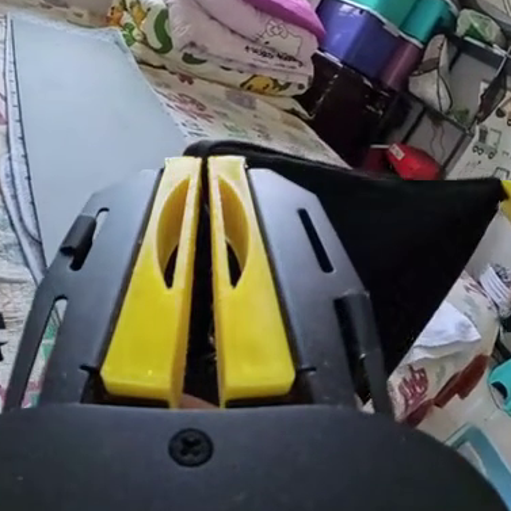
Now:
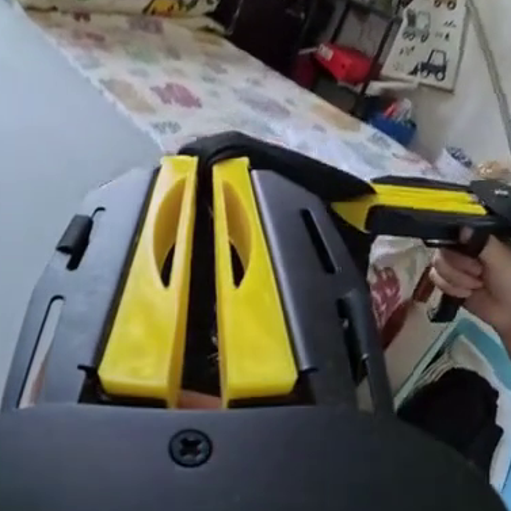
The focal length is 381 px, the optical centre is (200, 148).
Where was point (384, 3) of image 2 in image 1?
[460, 114]
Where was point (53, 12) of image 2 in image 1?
[162, 71]
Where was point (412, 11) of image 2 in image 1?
[485, 127]
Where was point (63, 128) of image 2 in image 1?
hidden
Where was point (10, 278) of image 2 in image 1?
hidden
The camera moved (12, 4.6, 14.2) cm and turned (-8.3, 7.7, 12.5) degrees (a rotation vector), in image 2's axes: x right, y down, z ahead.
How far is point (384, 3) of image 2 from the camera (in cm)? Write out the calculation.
In image 1: (460, 114)
Lens distortion: too large to triangulate
Estimated depth ~ 226.0 cm
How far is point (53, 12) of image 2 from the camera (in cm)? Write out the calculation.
In image 1: (162, 71)
Lens distortion: too large to triangulate
Estimated depth ~ 147.0 cm
